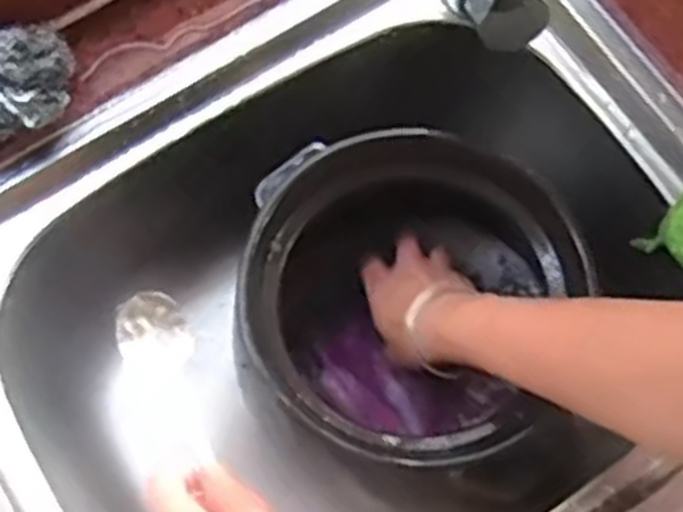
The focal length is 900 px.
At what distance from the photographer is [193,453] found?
2.210 ft

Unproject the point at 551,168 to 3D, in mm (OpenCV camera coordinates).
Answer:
(161, -67, 713)

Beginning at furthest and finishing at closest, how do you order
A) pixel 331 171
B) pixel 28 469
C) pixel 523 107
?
pixel 523 107, pixel 331 171, pixel 28 469

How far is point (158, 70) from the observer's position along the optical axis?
0.586 m

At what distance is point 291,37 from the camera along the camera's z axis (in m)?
0.604

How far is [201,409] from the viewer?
68.5 cm

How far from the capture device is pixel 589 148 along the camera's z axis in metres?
0.670

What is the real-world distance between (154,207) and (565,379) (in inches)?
15.14

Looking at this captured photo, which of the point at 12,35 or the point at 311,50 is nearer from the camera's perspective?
the point at 12,35

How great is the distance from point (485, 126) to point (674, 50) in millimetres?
171

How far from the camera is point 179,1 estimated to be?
0.600m

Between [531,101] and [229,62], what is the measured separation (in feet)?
0.754

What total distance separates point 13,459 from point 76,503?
120 millimetres

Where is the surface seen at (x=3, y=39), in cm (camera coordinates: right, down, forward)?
(-20.1, -12.9, 52.3)

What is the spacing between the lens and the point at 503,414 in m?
0.612

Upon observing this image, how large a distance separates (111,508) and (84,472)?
0.033m

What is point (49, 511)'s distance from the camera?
20.09 inches

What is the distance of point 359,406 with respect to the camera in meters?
0.658

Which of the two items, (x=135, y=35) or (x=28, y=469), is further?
(x=135, y=35)

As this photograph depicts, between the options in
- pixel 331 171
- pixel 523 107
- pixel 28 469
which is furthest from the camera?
pixel 523 107

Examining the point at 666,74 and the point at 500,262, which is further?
the point at 500,262

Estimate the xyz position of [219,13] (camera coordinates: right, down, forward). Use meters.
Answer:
(-0.082, -0.161, 0.598)

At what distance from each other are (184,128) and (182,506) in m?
0.259
